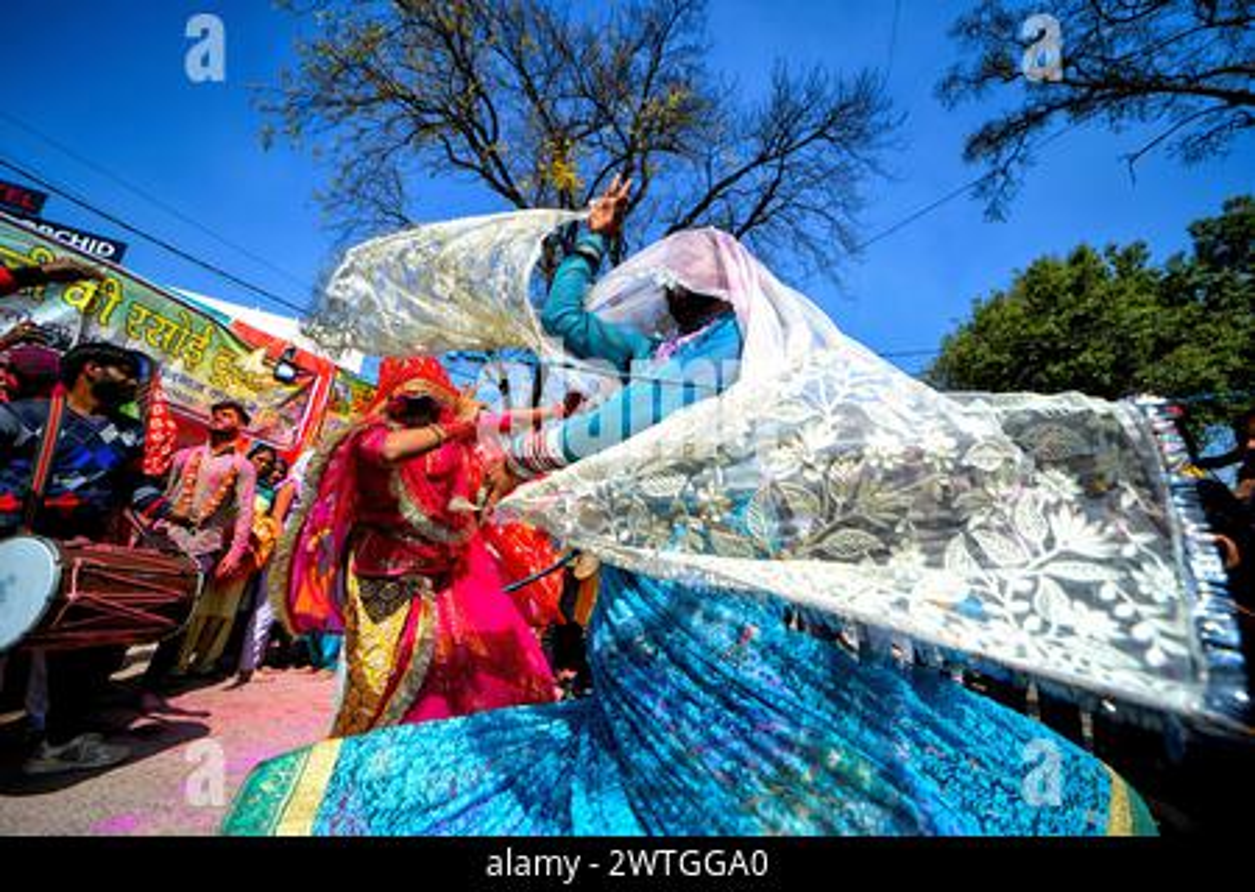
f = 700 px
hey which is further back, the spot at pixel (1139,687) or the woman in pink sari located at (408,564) the woman in pink sari located at (408,564)
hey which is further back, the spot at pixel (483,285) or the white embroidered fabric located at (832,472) the spot at pixel (483,285)
